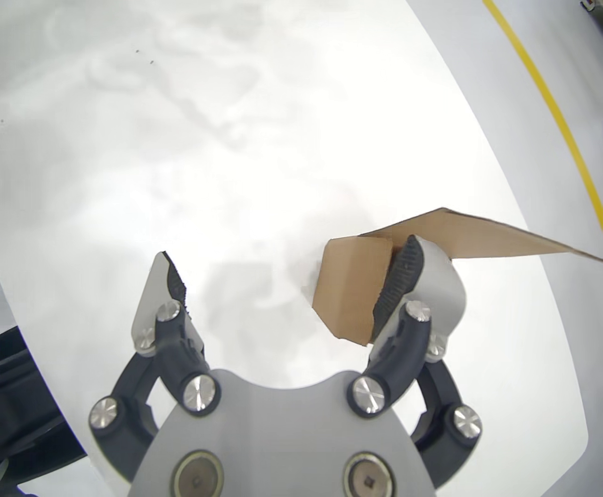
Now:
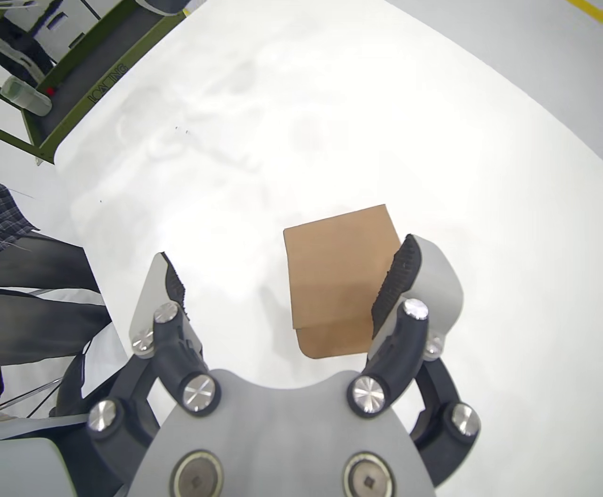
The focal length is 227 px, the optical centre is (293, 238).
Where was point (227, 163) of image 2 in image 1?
[201, 122]
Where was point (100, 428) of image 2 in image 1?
on the gripper
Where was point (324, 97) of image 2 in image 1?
[329, 86]
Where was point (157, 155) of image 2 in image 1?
[101, 78]
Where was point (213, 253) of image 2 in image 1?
[168, 229]
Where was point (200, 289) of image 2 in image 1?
[145, 268]
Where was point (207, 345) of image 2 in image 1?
hidden
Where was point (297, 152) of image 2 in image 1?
[289, 138]
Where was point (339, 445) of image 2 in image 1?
on the gripper
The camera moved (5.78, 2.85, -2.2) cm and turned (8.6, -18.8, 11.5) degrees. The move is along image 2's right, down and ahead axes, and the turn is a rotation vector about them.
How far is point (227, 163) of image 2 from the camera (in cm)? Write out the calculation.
Match in image 1: (201, 122)
Lens distortion: small
Without the rotation = (201, 122) rotated by (-8.6, 18.8, -11.5) degrees = (267, 180)
Shift in x = 267 - 227 = 40 px
Pixels from centre = 267 - 293 = -26 px
Depth = (focal length · move right - pixels from centre · move ahead) / shift = (227 · 5.78 - (-26) · (-2.2)) / 40 = (1312.06 - 57.2) / 40 = 1254.86 / 40 = 31.4 cm
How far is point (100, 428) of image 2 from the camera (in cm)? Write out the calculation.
Match in image 1: it moves with the camera, so can't triangulate
Estimated depth ≈ 5.9 cm
